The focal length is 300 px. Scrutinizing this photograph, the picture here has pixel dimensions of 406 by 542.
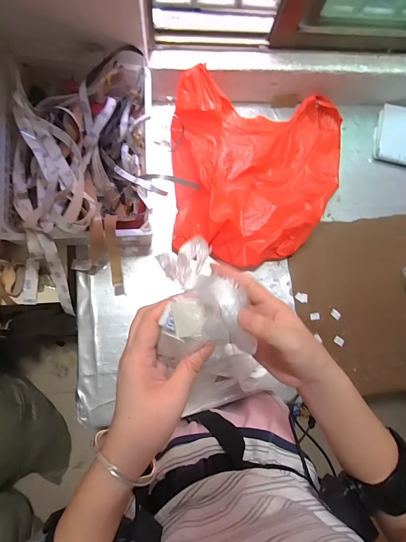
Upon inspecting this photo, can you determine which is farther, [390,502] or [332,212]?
[332,212]

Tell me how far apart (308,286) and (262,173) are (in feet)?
1.030

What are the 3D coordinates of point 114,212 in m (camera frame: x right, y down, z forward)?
(-0.198, -0.131, 0.660)

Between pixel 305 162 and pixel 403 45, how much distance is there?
360mm

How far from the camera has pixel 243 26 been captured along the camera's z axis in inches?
28.40

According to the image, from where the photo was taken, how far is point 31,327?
1.297m

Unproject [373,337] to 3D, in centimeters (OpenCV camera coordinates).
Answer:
(44.8, 17.4, 77.8)

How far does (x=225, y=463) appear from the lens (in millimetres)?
372

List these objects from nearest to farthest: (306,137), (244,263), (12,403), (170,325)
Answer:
1. (170,325)
2. (244,263)
3. (306,137)
4. (12,403)

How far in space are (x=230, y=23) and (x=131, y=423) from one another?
88.2 centimetres

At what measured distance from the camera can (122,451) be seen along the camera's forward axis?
0.235 meters

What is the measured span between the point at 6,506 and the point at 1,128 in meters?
1.311

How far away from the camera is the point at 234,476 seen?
13.52 inches

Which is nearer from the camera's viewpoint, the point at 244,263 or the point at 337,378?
the point at 337,378

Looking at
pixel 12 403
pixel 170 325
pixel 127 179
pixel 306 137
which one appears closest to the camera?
pixel 170 325

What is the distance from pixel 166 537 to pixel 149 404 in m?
0.181

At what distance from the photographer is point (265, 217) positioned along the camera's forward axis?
0.723m

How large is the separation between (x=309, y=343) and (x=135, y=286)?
52.5cm

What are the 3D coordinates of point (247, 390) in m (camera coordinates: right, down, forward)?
(0.085, 0.226, 0.562)

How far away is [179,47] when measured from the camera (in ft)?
2.269

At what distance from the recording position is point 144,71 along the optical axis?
24.78 inches

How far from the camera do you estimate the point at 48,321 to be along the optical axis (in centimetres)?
135.4

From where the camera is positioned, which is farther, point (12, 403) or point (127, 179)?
point (12, 403)
